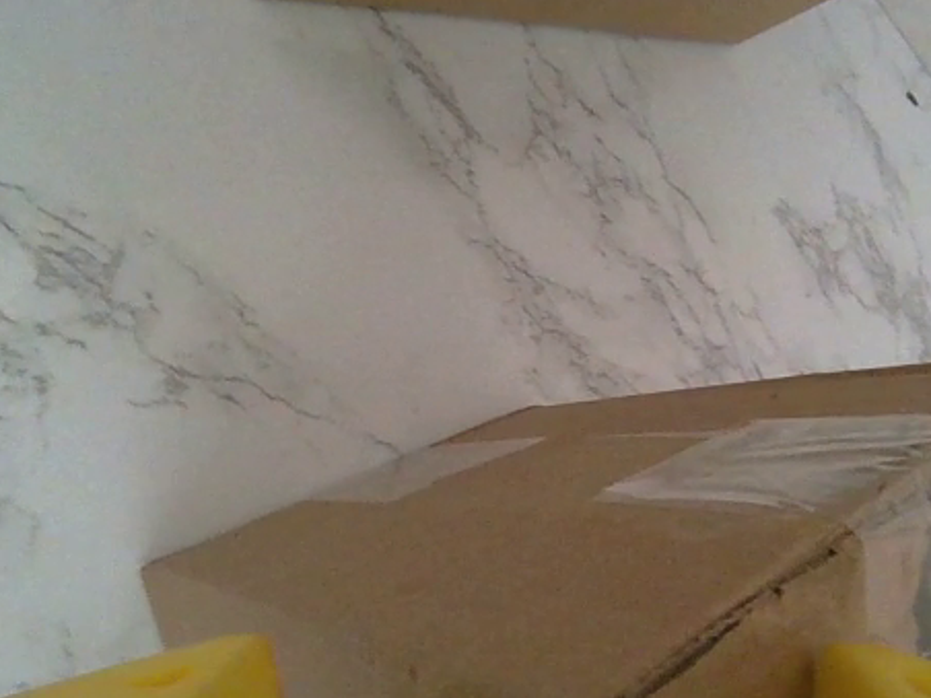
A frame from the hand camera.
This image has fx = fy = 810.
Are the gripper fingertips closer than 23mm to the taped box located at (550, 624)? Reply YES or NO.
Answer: YES
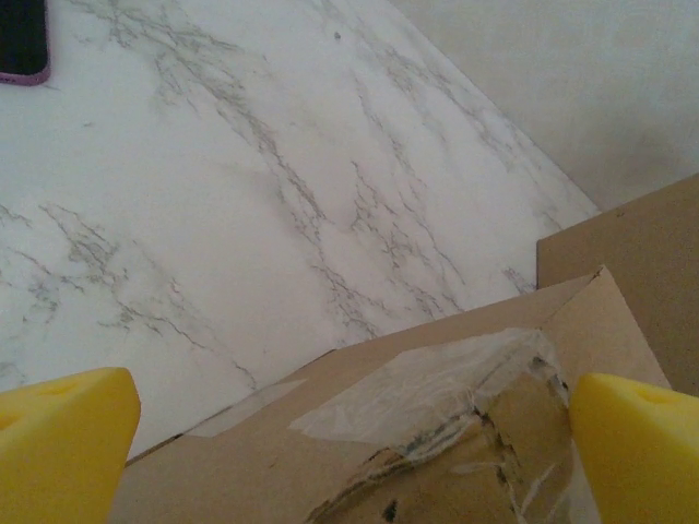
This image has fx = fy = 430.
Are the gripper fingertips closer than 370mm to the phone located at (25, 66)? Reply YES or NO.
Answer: YES
